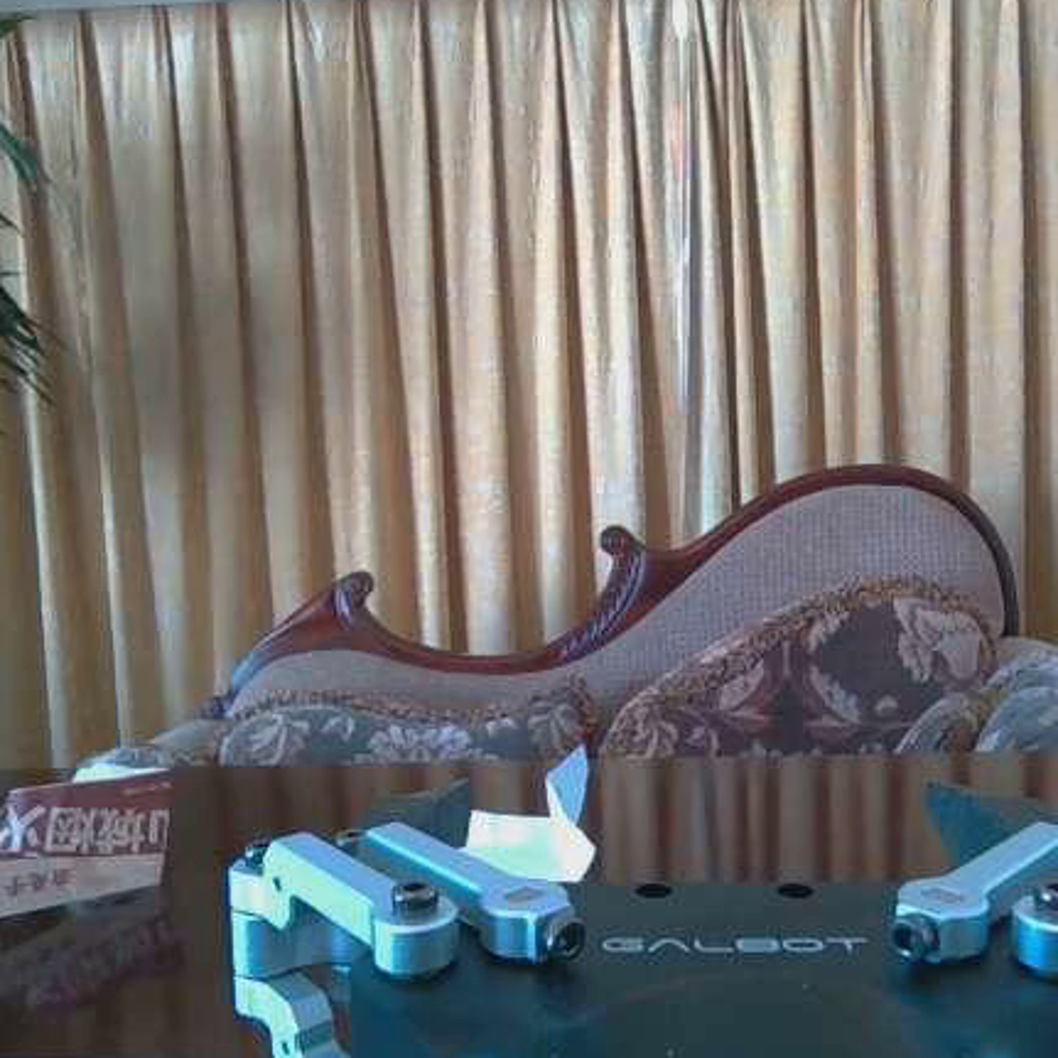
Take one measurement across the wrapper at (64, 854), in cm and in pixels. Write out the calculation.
Physical size ≈ 7.1 cm
Endpoints: (53, 784), (73, 905)
Size in pixels = √((73 − 53)² + (905 − 784)²) = 123 px
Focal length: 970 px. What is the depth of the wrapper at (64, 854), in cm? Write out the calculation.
Distance = focal length × physical size / size in pixels = 970 × 7.1 / 123 = 56.0 cm
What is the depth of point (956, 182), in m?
2.445
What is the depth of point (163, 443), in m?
2.562
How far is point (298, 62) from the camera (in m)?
2.462
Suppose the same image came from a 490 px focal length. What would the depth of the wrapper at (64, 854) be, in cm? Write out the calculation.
Distance = focal length × physical size / size in pixels = 490 × 7.1 / 123 = 28.3 cm
